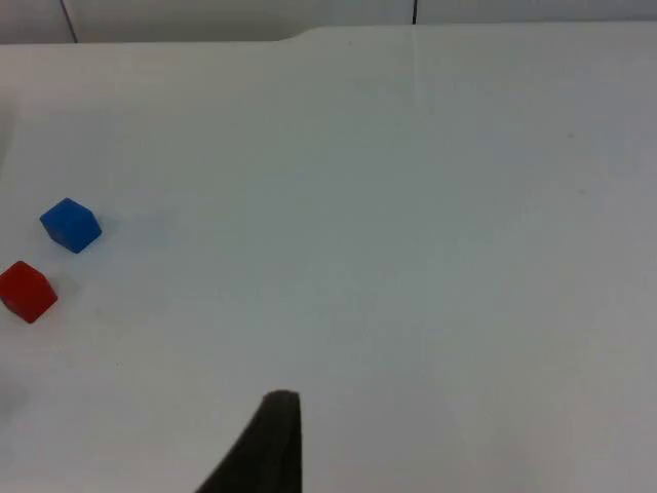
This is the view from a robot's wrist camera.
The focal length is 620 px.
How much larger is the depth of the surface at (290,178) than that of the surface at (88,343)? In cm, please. 10.9cm.
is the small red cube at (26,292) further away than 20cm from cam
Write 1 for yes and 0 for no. 1
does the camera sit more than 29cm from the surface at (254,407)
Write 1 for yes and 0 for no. 1
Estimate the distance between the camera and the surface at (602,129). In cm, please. 60.0cm.
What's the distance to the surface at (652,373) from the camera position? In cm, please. 43.2cm.
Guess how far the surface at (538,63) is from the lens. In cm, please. 67.4cm.
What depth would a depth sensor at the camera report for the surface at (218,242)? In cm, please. 51.9cm.
